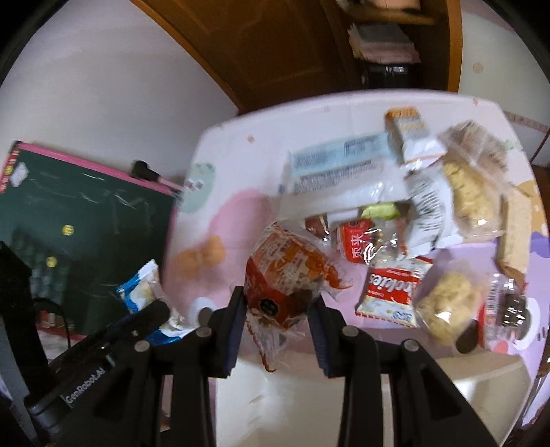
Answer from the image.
**Is the surface at x=350, y=101 out past 10 centimetres from the camera? Answer yes or no.**
yes

**How far are the surface at x=362, y=144 and the surface at x=350, y=101 from each other? Tell me briefly.**
14.2 centimetres or so.

**what is distance between the surface at x=389, y=102 and the surface at x=369, y=123
Tell me briefly.**
They're about 6.9 centimetres apart.

